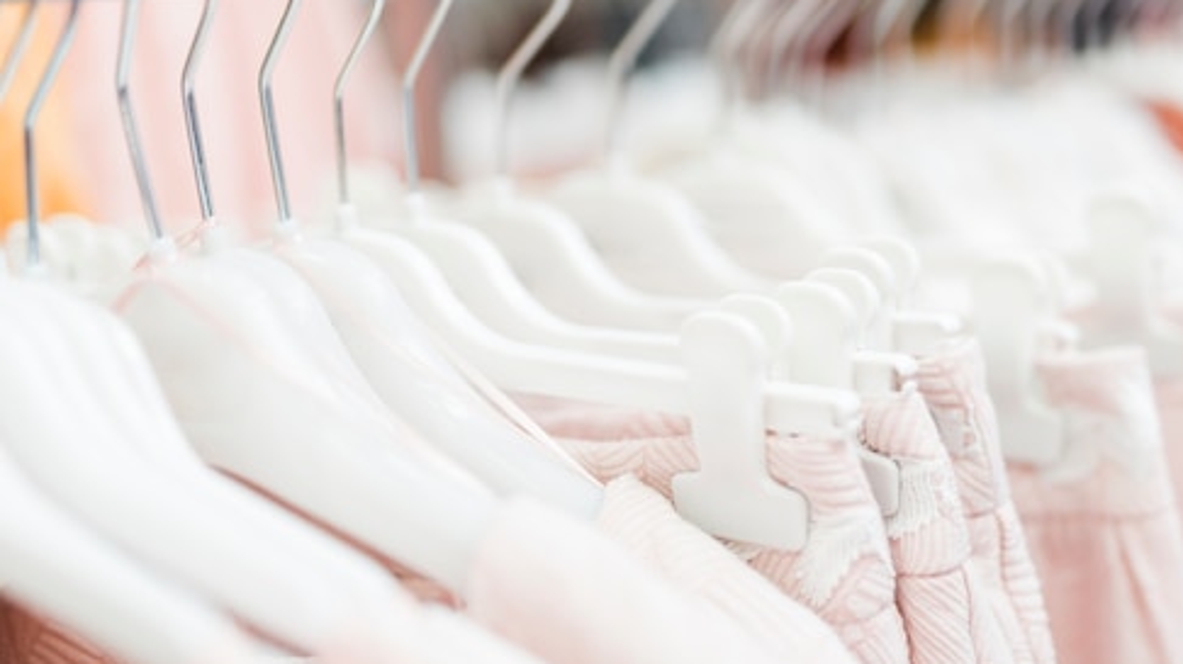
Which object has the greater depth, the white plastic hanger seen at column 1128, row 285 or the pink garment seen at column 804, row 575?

The white plastic hanger

